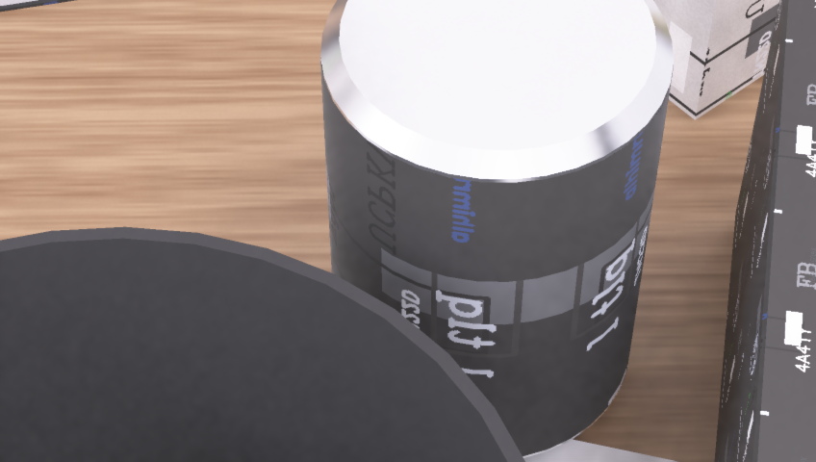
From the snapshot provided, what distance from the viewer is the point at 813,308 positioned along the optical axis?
0.363 m

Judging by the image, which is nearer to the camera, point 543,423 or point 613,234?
point 613,234

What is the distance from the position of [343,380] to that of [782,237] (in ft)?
0.310

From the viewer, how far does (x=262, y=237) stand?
1.625ft

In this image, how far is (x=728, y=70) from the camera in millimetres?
517

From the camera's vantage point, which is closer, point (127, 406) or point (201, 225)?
point (127, 406)

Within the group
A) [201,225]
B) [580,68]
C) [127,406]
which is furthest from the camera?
[201,225]

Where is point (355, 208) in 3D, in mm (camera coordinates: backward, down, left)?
(-394, -5, 11)

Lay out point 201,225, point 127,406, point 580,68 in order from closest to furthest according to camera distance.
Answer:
point 580,68 < point 127,406 < point 201,225

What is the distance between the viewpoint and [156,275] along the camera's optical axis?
0.377 meters

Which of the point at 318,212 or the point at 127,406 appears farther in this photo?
the point at 318,212

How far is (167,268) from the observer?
1.229 ft

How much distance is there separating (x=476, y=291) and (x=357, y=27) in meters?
0.061

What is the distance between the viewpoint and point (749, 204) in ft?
1.467

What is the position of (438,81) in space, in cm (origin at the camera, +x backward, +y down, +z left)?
(-37.6, -3.0, -0.6)

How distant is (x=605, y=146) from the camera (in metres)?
0.369

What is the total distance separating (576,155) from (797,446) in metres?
0.071

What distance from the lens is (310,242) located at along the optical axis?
0.494m

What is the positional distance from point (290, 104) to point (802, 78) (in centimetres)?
17.2

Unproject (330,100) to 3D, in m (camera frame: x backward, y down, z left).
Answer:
(-0.382, -0.027, 0.016)

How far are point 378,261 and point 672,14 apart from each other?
14.7 cm

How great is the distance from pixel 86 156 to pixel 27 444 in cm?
12.1

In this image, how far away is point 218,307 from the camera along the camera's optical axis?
15.02 inches
